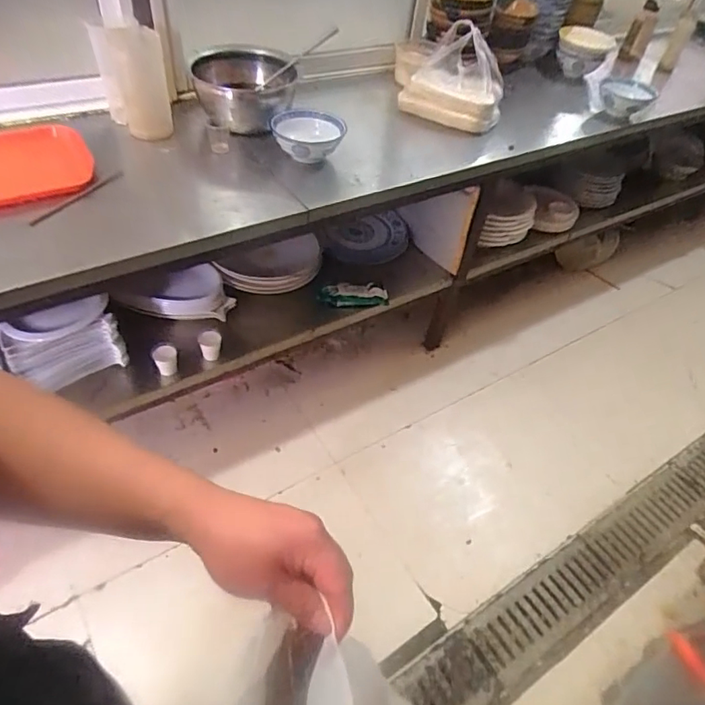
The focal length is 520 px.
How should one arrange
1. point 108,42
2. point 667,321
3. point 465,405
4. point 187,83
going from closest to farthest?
point 108,42, point 187,83, point 465,405, point 667,321

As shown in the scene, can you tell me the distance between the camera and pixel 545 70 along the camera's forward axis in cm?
183.4

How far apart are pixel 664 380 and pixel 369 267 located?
1335mm

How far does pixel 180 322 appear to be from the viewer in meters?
1.446

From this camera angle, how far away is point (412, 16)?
5.785 ft

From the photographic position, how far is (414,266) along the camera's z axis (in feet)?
5.567

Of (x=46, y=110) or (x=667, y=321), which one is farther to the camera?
(x=667, y=321)

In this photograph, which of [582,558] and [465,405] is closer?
[582,558]

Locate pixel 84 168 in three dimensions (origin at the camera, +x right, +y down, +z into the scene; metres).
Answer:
(-0.559, -0.384, 1.079)

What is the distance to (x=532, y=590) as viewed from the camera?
1.524 metres

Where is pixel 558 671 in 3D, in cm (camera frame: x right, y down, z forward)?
(57.1, 88.4, 143.4)

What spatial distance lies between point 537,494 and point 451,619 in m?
0.516

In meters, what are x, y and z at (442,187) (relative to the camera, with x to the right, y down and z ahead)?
(0.240, -0.441, 1.382)

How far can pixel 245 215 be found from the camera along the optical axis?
1.145 meters

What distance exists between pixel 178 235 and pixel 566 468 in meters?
1.455

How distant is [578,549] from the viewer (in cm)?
161.6

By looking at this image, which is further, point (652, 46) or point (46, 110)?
point (652, 46)

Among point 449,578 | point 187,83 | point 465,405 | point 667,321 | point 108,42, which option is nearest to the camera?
point 108,42

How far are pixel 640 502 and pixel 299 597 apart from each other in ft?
5.683

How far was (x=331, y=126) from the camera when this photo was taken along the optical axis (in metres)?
1.295

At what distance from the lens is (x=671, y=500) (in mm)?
1762

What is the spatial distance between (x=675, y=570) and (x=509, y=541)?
0.544 m

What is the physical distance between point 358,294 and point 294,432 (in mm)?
510
